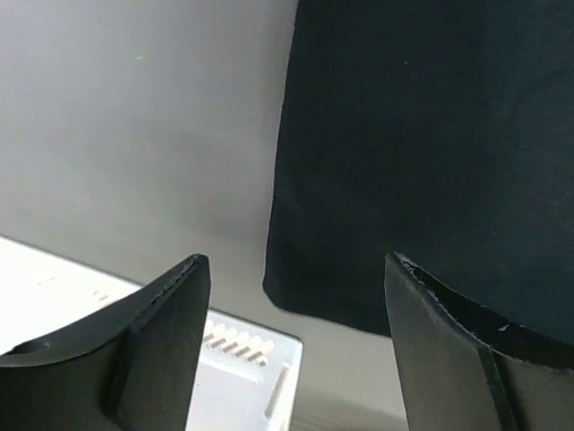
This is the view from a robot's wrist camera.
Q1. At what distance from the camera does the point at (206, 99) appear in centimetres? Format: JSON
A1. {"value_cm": 14.9}

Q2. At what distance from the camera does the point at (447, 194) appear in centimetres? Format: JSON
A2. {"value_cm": 13.8}

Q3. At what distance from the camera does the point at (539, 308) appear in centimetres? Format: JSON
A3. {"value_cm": 15.2}

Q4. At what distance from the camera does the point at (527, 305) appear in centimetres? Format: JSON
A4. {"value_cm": 15.3}

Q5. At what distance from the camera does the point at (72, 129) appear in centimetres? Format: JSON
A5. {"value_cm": 18.0}

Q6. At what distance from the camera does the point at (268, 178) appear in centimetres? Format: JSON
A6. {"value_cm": 16.2}

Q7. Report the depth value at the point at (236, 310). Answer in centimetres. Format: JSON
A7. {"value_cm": 22.3}

